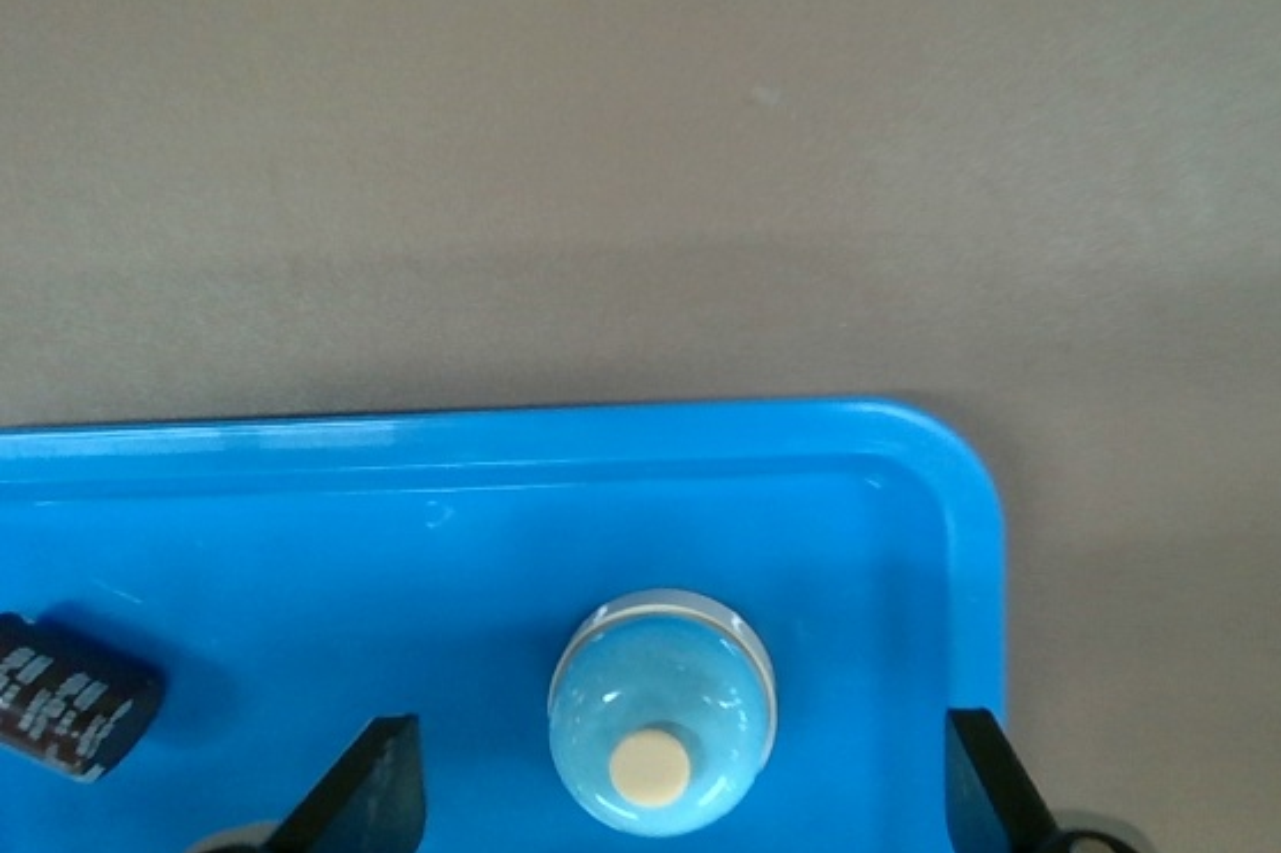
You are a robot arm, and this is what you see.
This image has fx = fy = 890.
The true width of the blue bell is 6.0 centimeters.
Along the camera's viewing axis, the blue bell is 22.3 centimeters out.
